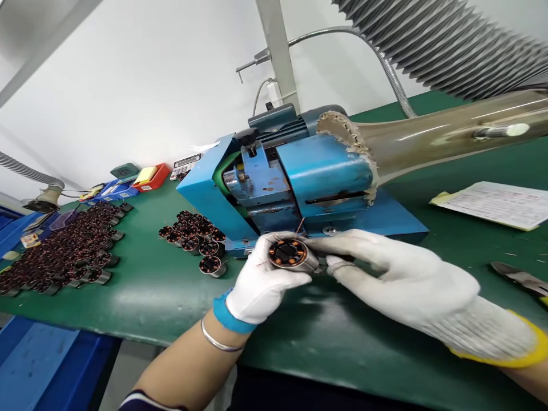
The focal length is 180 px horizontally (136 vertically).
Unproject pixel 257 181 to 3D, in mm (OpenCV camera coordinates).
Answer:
(-24, -45, 262)

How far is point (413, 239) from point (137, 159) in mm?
1026

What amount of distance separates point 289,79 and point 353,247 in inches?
23.93

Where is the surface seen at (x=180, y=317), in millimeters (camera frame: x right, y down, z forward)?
(-160, 266, 286)

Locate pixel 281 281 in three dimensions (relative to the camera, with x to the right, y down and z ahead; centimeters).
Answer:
(0.5, 9.7, 19.0)

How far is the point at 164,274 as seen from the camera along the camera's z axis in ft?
1.196

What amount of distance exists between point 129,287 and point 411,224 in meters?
0.552

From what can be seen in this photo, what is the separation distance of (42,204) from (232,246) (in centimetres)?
114.2

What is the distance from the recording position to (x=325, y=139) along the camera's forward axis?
0.290m

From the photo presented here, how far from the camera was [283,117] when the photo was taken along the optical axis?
1.323 feet

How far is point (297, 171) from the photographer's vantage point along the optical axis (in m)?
0.233

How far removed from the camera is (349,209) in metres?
0.275

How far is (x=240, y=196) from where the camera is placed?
0.770 feet

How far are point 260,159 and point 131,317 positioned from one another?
1.559 ft

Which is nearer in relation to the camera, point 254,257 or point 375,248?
point 375,248

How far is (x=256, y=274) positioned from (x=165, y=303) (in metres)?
0.267

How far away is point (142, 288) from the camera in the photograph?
340 millimetres

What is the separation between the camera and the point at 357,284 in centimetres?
19.9

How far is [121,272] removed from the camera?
381 mm
